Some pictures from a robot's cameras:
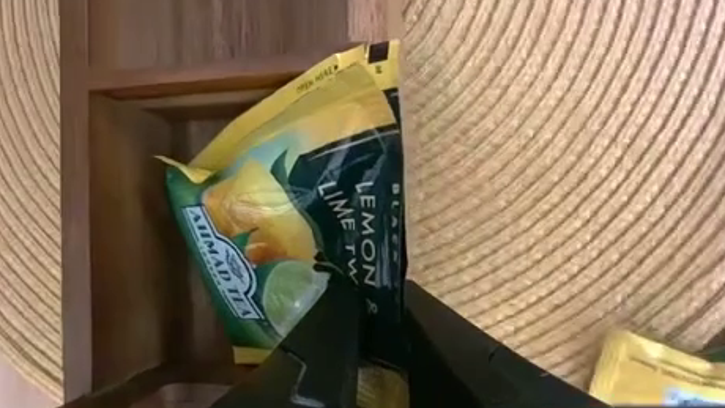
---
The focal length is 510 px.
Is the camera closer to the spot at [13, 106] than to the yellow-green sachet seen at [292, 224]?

no

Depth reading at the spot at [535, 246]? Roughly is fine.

~17 cm

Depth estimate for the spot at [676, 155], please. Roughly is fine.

~16 cm

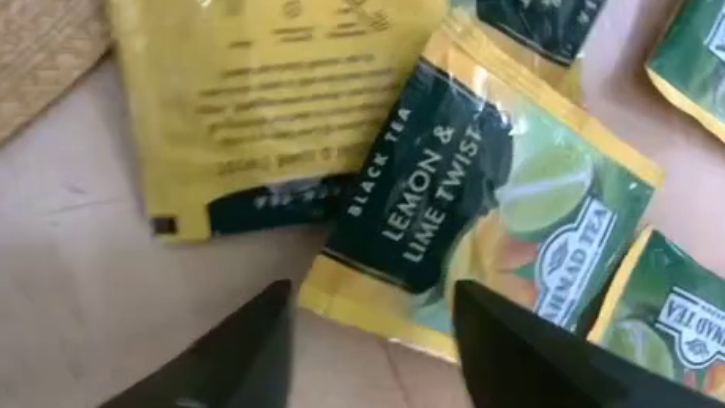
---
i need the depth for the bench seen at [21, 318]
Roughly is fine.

~9 cm

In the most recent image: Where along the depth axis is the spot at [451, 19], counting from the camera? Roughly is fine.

~11 cm

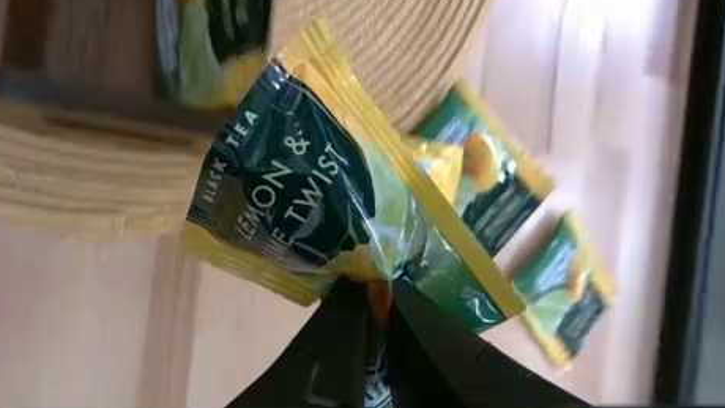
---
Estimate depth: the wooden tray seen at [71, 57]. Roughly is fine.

~17 cm

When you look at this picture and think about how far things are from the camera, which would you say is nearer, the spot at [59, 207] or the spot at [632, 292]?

the spot at [59, 207]

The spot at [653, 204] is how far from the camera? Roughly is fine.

~35 cm

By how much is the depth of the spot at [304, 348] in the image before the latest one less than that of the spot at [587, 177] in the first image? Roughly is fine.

5 cm

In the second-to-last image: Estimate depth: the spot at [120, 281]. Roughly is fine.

~10 cm

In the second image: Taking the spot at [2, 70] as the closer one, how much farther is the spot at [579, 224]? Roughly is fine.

~3 cm

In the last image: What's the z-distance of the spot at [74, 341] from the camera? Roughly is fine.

~18 cm

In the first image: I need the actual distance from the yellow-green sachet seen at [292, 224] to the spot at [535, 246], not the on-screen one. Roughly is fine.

~9 cm

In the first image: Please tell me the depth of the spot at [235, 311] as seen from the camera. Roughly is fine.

~12 cm

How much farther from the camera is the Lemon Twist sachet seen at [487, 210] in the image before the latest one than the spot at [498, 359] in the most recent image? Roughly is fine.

4 cm

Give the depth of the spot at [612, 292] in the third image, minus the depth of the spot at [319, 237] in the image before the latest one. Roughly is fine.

22 cm

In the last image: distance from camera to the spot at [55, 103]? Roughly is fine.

~12 cm

